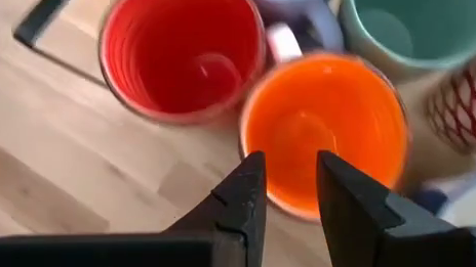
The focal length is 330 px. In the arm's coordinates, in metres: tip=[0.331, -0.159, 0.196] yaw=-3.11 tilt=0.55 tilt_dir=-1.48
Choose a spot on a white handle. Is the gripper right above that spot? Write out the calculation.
White handle: at (281, 39)
Going straight down, the gripper lands at: (284, 168)
Gap right in the image: about -0.003 m
Gap up in the image: about 0.073 m
Image right, in the arm's axes = (cos(yaw), sin(yaw)) = (cos(-3.11), sin(-3.11)) = (-1.000, -0.032)
Image up, in the arm's axes = (-sin(yaw), cos(yaw)) = (0.032, -1.000)
Move = gap right * image right + gap up * image up = -0.003 * (-1.000, -0.032) + 0.073 * (0.032, -1.000) = (0.005, -0.073) m
Goal = tip + move = (0.331, -0.159) + (0.005, -0.073) = (0.336, -0.232) m
Distance to move = sqrt(0.005^2 + (-0.073)^2) = 0.073 m
Lined up (within 0.02 m)? 0.073 >= 0.02, so no
